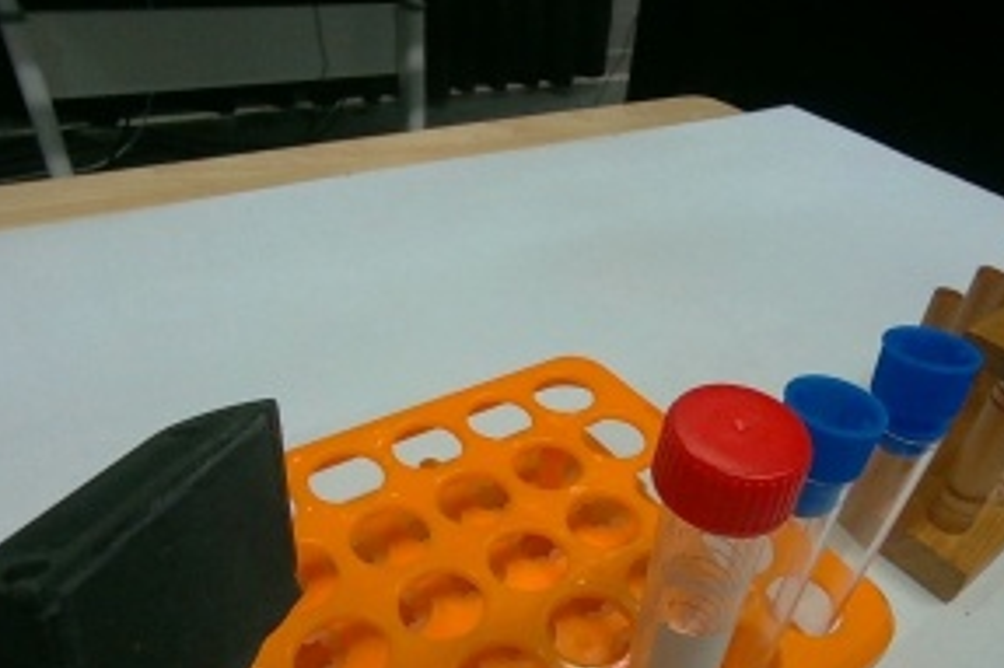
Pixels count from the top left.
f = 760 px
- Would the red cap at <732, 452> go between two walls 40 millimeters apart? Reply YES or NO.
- YES
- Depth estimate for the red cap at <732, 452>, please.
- 100 millimeters
